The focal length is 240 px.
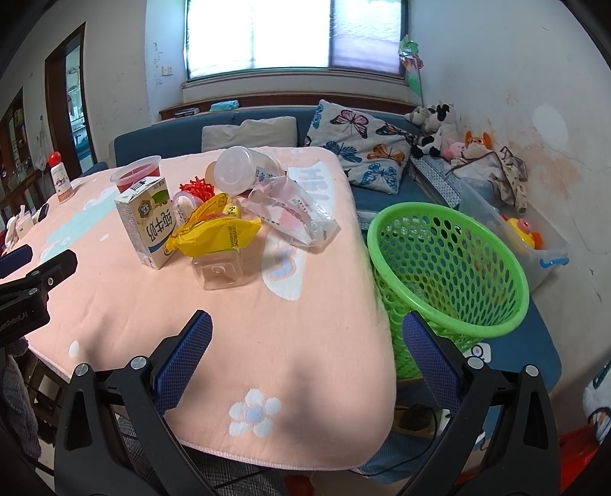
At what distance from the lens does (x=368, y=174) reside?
3.713 ft

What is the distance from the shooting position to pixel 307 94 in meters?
1.396

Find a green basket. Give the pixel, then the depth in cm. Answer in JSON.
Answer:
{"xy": [447, 267], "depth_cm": 41.8}

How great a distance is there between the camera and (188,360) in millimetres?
79

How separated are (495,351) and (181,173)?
38.55 inches

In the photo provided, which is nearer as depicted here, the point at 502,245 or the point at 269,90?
the point at 502,245

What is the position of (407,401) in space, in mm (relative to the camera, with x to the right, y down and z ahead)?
(213, 332, 389)

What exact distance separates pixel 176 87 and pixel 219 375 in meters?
2.324

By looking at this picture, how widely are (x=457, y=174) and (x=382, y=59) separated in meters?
1.506

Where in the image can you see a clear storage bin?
(535, 244)

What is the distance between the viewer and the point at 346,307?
0.240 metres

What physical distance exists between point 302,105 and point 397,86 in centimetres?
97.8

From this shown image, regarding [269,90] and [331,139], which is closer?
[331,139]

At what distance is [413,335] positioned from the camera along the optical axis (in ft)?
0.311

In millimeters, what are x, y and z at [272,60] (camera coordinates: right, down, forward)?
(-315, -1646, 1598)

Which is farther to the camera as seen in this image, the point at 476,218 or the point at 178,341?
the point at 476,218

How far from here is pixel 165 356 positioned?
0.068m

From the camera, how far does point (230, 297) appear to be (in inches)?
9.69

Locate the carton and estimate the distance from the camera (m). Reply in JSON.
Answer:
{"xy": [147, 221], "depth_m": 0.237}

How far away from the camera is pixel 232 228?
0.228 metres
